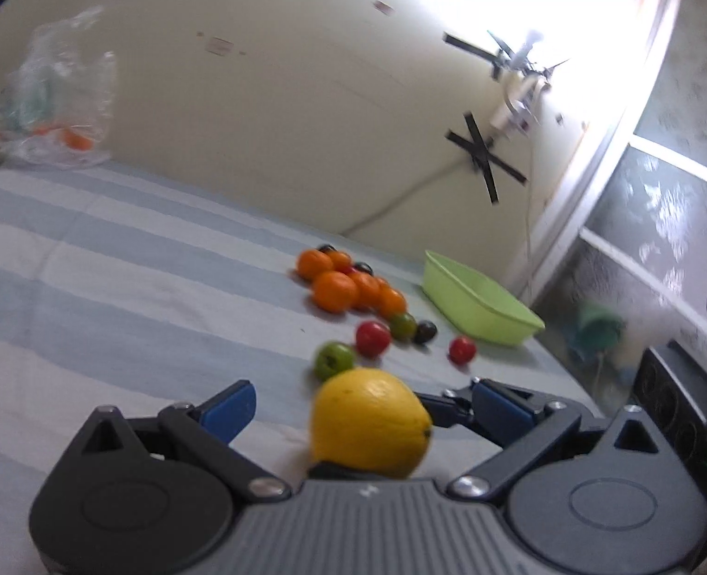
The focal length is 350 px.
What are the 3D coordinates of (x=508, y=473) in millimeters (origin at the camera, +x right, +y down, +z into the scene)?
(32, 38, 59)

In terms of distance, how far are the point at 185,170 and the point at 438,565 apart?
56.4 centimetres

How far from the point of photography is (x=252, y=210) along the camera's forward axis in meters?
0.501

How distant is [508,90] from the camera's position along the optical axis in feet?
1.780

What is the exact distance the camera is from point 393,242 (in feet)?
2.150

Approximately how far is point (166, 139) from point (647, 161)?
0.947 metres

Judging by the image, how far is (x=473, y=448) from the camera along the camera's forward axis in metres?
0.232

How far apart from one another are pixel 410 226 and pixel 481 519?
2.054ft

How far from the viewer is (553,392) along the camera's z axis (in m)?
0.402

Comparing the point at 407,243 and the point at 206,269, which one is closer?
the point at 206,269

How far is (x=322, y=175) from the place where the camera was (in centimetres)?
55.0

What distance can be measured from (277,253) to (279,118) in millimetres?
246

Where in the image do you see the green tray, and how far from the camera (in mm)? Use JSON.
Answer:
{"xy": [476, 300], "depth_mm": 398}

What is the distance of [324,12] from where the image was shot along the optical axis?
0.406m

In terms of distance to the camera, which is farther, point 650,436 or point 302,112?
point 302,112

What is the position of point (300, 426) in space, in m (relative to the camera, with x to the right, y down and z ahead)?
(-0.031, 0.078, 0.184)

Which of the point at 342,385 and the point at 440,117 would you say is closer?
the point at 342,385

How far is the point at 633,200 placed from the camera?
55.8cm
